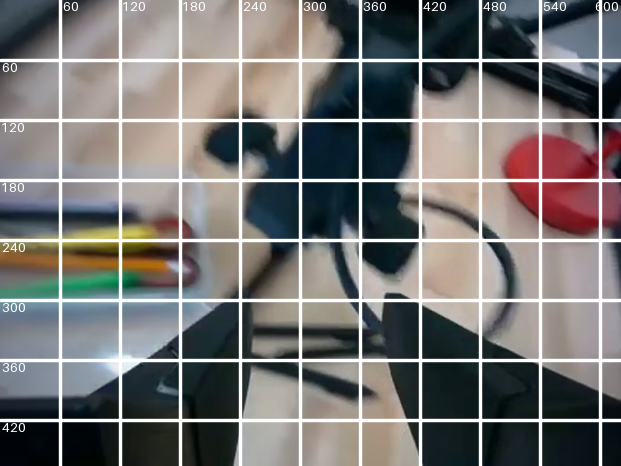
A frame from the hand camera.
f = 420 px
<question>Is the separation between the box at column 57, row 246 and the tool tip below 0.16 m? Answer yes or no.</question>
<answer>no</answer>
